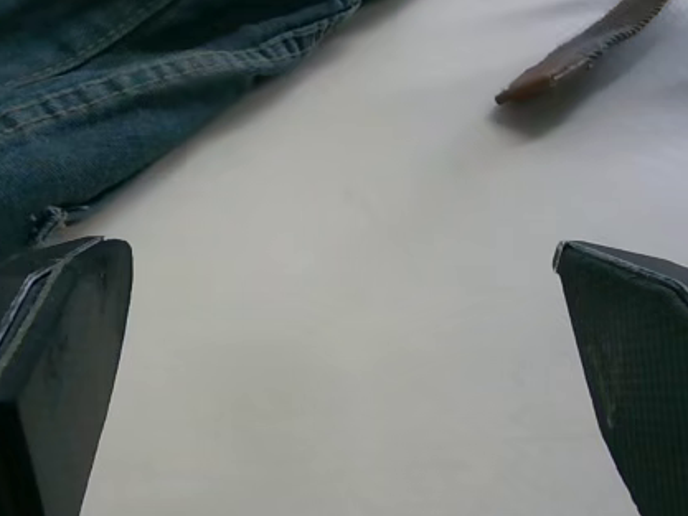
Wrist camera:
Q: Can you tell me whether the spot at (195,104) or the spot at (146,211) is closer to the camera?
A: spot at (146,211)
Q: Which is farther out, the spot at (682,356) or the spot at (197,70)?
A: spot at (197,70)
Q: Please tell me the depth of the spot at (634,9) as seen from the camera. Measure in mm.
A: 303
